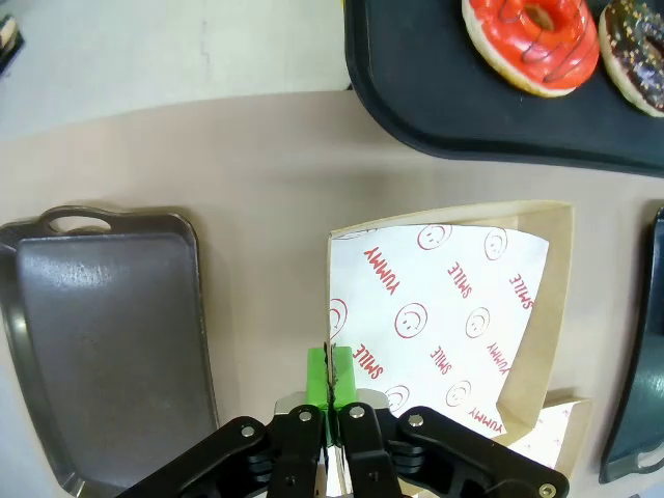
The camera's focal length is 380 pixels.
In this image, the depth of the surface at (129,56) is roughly 31.3 centimetres.
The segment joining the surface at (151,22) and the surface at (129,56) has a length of 4.4 centimetres.
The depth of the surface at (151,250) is 33.7 centimetres.
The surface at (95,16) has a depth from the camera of 30.6 centimetres.
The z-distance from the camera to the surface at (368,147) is 32.5 centimetres.
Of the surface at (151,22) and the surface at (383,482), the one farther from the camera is the surface at (151,22).
